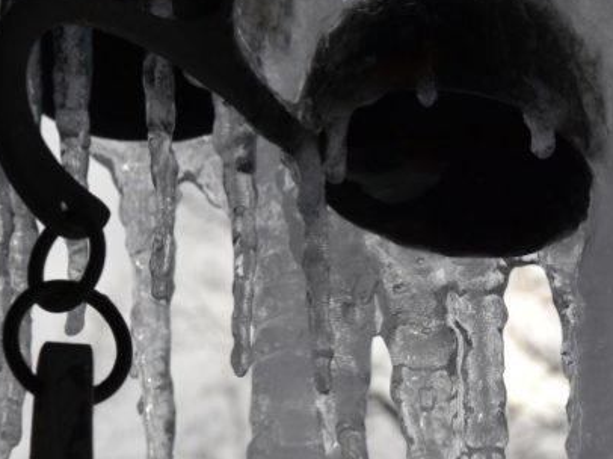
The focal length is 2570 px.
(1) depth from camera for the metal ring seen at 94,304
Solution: 0.599 metres
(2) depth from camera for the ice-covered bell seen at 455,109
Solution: 0.632 metres
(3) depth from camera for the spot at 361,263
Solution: 0.678 metres
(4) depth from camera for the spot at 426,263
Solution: 0.670 metres
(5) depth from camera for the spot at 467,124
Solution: 0.633 metres
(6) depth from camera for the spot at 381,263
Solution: 0.675 metres
